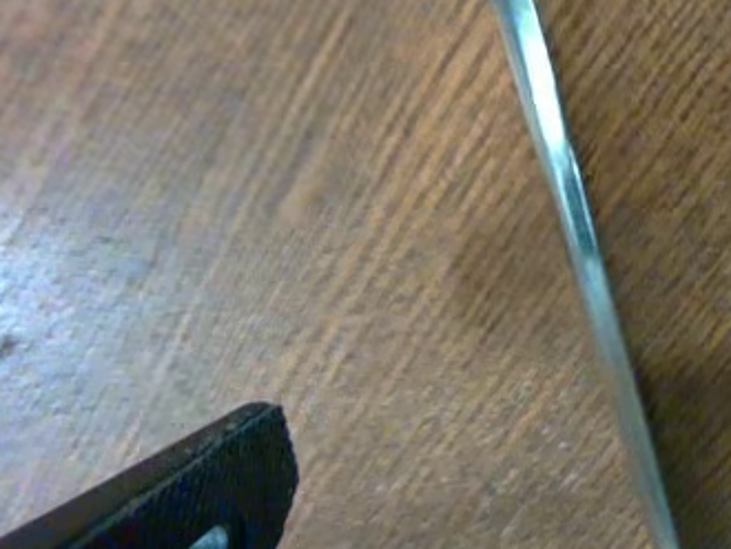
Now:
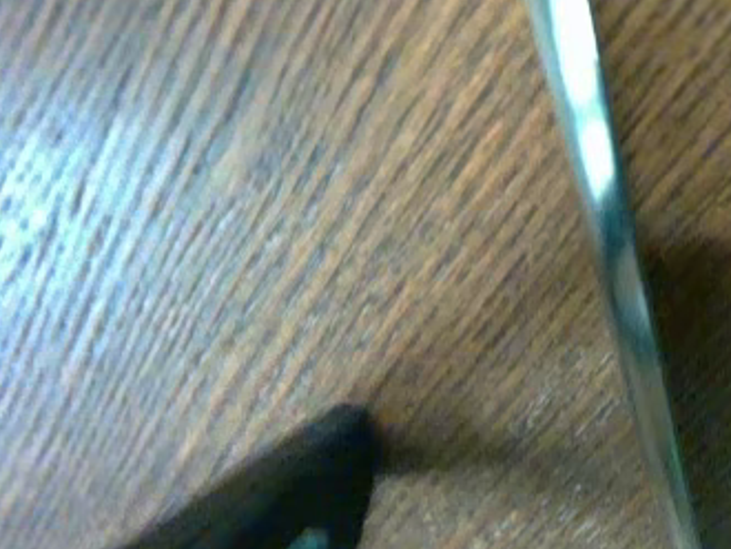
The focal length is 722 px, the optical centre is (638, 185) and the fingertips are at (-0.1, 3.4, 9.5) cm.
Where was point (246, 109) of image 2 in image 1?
[307, 159]
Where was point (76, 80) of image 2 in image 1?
[179, 146]
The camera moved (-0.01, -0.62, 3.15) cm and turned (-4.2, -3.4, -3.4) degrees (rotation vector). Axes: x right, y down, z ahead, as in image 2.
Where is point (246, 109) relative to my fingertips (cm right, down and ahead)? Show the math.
In image 1: (307, 159)
Lens distortion: small
Without the rotation = (307, 159) rotated by (4.2, 3.4, 3.4) degrees = (359, 89)
Disparity in x = 359 - 246 = 113 px
Pixels from centre = 359 - 638 = -279 px
Depth = (focal length · move right - pixels from centre · move ahead) / disparity = (722 · (-0.01) - (-279) · 3.15) / 113 = (-7.22 - (-878.85)) / 113 = 871.63 / 113 = 7.7 cm
Right of the camera = (x - centre x) · depth / focal length = (246 - 638) · 7.7 / 722 = -4.2 cm
Down from the camera = (y - centre y) · depth / focal length = (109 - 185) · 7.7 / 722 = -0.8 cm
From the fingertips = (right, down, depth) - fingertips = (-4.2, -0.8, 7.7) - (-0.1, 3.4, 9.5) = (-4.1, -4.2, -1.8) cm
Would closing now pinch that exact spot? no
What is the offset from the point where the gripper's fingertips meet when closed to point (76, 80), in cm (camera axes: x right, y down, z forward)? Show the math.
In image 1: (179, 146)
Lens distortion: small
Without the rotation = (179, 146) rotated by (4.2, 3.4, 3.4) degrees = (238, 70)
Disparity in x = 238 - 76 = 162 px
Pixels from centre = 238 - 638 = -400 px
Depth = (focal length · move right - pixels from centre · move ahead) / disparity = (722 · (-0.01) - (-400) · 3.15) / 162 = (-7.22 - (-1260)) / 162 = 1252.78 / 162 = 7.7 cm
Right of the camera = (x - centre x) · depth / focal length = (76 - 638) · 7.7 / 722 = -6.0 cm
Down from the camera = (y - centre y) · depth / focal length = (80 - 185) · 7.7 / 722 = -1.1 cm
From the fingertips = (right, down, depth) - fingertips = (-6.0, -1.1, 7.7) - (-0.1, 3.4, 9.5) = (-5.9, -4.5, -1.8) cm
Would closing now pinch that exact spot? no
